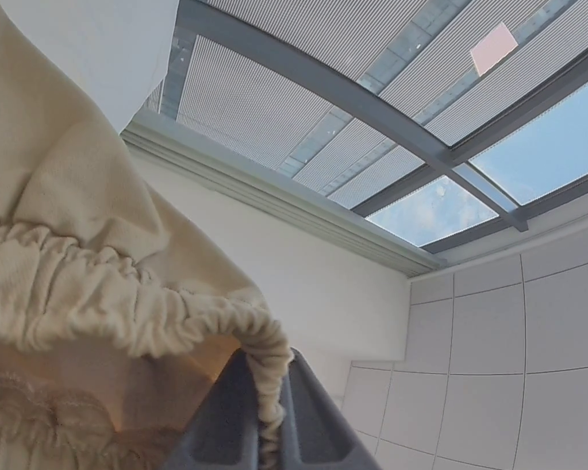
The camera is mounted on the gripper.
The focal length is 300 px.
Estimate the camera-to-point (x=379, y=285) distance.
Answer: Somewhere near 2.59 meters.
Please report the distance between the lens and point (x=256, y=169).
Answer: Its depth is about 1.80 meters.
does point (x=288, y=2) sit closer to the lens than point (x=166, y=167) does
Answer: Yes.
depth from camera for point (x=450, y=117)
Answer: 1.40 meters.
